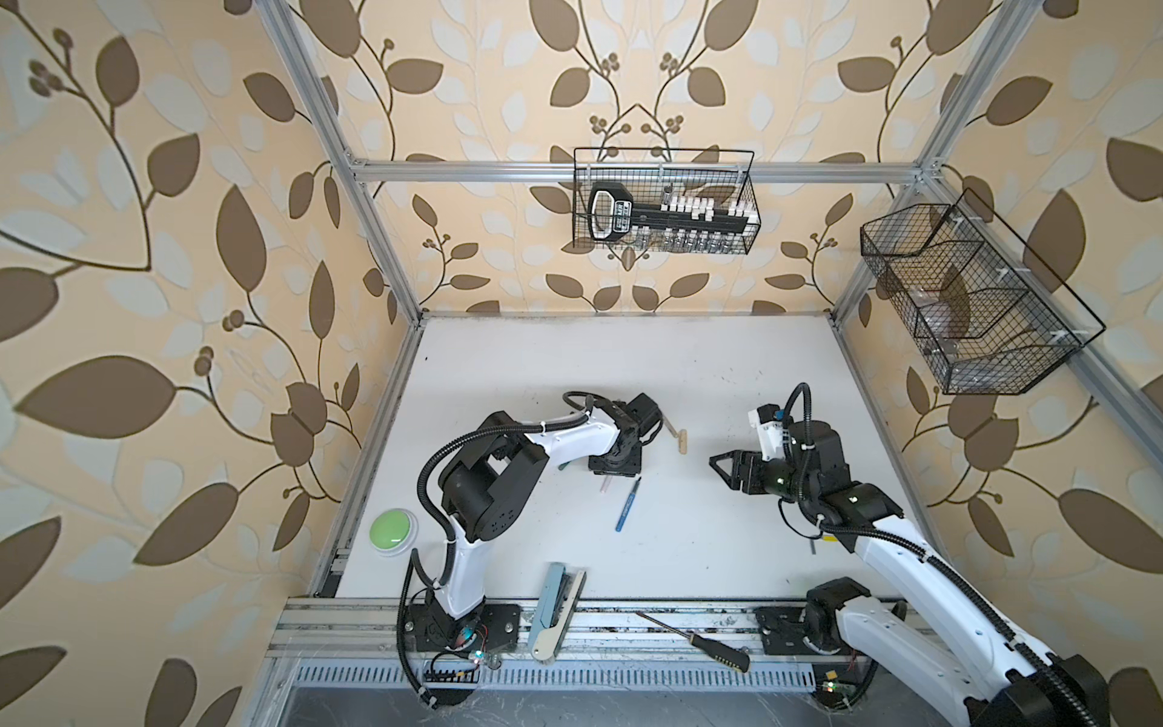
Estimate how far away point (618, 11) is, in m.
0.738
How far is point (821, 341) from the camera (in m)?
1.167
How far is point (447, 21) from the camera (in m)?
0.752
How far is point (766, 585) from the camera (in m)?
0.801
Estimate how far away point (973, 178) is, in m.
0.823
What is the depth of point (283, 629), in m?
0.763
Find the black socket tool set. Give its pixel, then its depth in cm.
(676, 223), 85.8 cm
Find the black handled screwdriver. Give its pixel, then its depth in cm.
(736, 660), 70.3 cm
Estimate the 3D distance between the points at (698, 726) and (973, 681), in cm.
38.1
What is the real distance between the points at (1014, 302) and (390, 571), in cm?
114.2
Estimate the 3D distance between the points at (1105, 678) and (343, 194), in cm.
130.5
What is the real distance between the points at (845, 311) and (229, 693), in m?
1.472
